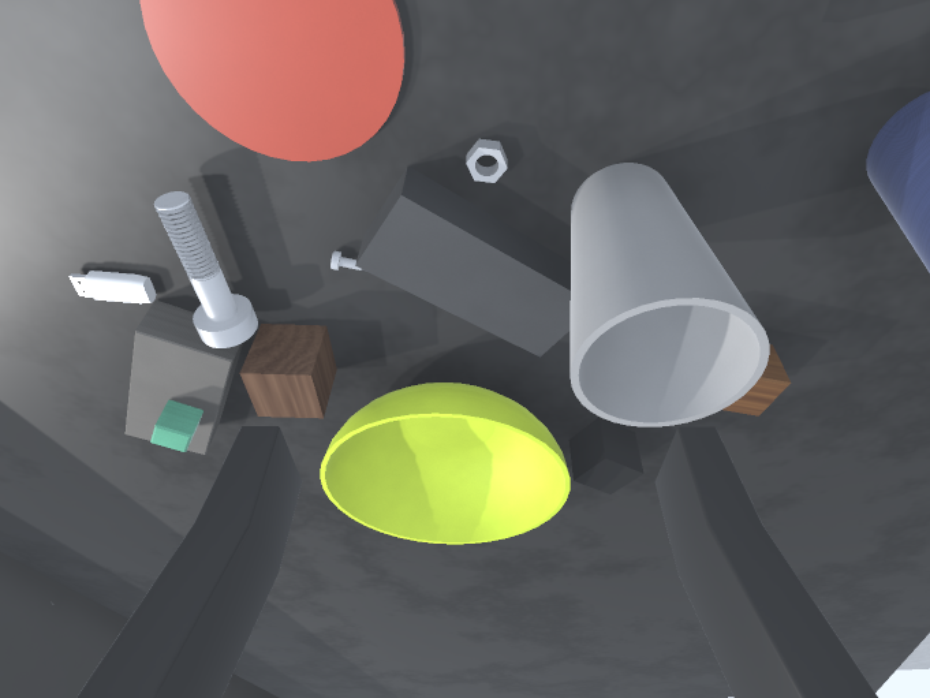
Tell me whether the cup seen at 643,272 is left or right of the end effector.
Right
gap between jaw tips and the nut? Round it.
Around 0.17 meters
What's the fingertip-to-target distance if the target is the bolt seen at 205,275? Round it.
Around 0.22 meters
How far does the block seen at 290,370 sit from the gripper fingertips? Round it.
Around 0.22 meters
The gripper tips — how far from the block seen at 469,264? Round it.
Around 0.16 meters
